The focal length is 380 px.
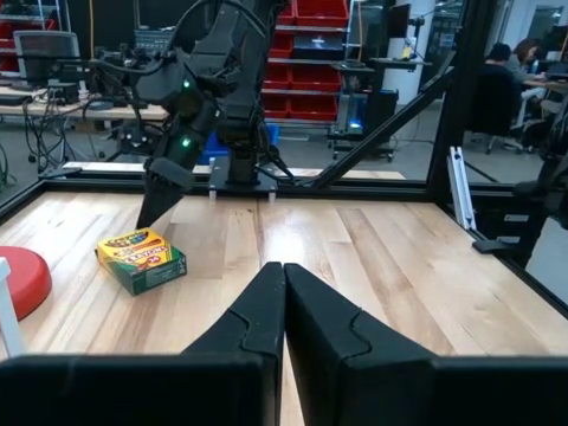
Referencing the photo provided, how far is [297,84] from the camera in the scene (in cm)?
380.4

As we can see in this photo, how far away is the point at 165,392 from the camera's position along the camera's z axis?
3.4cm

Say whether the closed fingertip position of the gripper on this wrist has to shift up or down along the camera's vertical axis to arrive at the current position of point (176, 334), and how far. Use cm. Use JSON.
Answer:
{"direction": "down", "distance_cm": 9.9}

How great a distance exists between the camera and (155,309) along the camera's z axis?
39.6 cm

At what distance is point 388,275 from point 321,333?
451 millimetres

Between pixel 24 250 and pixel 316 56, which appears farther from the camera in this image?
pixel 316 56

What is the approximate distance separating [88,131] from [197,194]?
125.95 inches

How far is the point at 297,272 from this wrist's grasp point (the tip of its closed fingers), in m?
0.01

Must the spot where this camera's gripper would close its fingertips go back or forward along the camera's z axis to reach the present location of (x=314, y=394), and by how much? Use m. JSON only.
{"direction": "back", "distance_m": 0.034}

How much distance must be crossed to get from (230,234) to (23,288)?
0.28 m

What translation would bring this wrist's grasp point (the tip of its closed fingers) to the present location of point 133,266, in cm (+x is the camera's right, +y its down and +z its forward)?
(-16.9, 4.0, 30.3)

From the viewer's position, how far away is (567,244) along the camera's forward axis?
8.318 feet

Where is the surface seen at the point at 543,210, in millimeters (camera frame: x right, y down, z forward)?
(487, -5, 764)

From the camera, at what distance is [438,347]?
38.4 cm

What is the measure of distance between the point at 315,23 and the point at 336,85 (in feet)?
2.01

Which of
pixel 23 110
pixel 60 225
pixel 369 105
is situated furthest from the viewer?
pixel 369 105

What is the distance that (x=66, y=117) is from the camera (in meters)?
1.77

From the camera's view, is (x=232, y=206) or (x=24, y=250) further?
(x=232, y=206)

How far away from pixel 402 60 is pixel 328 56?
0.69 metres

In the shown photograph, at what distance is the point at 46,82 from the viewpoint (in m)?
2.73

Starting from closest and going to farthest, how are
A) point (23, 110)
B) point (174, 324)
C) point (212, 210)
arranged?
point (174, 324)
point (212, 210)
point (23, 110)

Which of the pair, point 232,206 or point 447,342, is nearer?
point 447,342

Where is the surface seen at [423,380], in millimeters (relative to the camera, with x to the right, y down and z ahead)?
(13, 16, 38)

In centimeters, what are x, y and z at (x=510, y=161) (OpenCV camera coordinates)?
(216.4, -49.5, 387.6)

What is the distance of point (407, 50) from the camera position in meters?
3.77

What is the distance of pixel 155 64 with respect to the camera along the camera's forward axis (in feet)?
1.52

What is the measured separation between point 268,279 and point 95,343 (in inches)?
12.68
